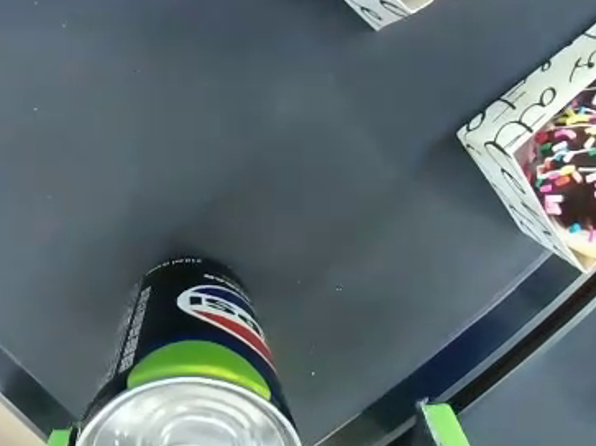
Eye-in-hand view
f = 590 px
Tell me the distance from the camera to the surface at column 102, row 53. (in millimetres)

207

the surface at column 568, row 358 further than 100 millimeters from cam

yes

How long would a straight line from the surface at column 577, row 402 to the surface at column 506, row 177 be? (in millimetres)

135

